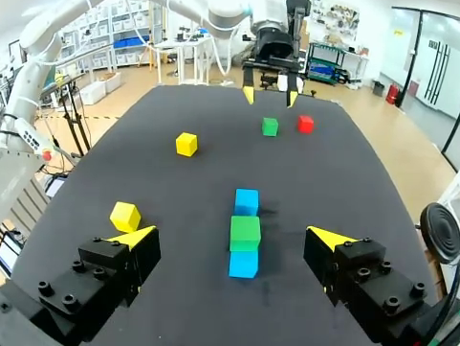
Q1. If I tell someone to run a cable straight from the camera to one object, which needs less cable, the yellow cube located at (125,216) or the red cube located at (304,123)?
A1. the yellow cube

Q2. If the yellow cube located at (125,216) were pushed straight away from the red cube located at (304,123), which way would it move from the camera's view, left or right?
A2. left

Q3. Copying the photo's arrangement of the yellow cube located at (125,216) and the bright blue cube located at (247,198) onto a shelf, which side would the bright blue cube located at (247,198) occupy, left or right?
A3. right

